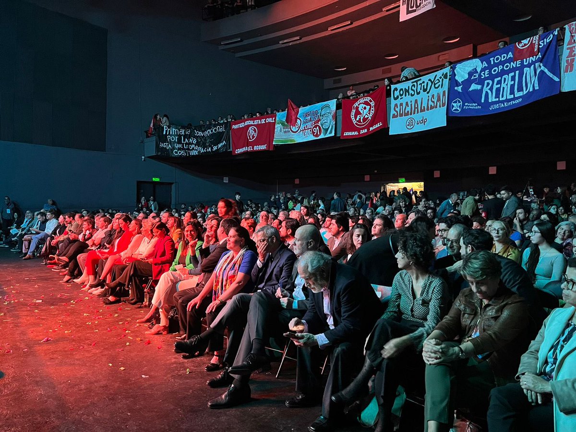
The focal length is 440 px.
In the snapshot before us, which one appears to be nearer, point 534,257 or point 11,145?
point 534,257

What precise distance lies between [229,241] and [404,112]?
24.6ft

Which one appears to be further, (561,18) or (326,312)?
(561,18)

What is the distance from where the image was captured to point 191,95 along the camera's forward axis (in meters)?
21.7

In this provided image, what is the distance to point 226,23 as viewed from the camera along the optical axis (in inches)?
815

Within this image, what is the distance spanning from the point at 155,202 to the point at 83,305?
13957 mm

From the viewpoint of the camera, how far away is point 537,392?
2.07 meters

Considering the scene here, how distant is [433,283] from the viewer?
289cm

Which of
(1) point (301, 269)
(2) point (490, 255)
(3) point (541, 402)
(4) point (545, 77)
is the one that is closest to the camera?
(3) point (541, 402)

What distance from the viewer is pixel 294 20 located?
59.9ft

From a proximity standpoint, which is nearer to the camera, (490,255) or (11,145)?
(490,255)

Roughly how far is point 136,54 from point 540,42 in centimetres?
1736

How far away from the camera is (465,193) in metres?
14.5

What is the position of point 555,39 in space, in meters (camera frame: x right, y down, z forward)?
(4.41, -2.91, 7.34)

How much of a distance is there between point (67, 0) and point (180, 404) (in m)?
20.0

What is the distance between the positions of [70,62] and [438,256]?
60.2 ft

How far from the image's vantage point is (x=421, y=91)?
10016mm

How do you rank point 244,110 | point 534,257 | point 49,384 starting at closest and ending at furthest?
point 49,384 → point 534,257 → point 244,110

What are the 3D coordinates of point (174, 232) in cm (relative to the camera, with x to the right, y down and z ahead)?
(-169, 25, 666)

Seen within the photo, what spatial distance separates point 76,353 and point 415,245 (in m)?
3.49

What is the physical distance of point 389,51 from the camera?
64.1 ft

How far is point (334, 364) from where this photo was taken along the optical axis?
9.56ft

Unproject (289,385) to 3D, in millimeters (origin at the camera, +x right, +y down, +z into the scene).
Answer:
(10, 1387, 3637)
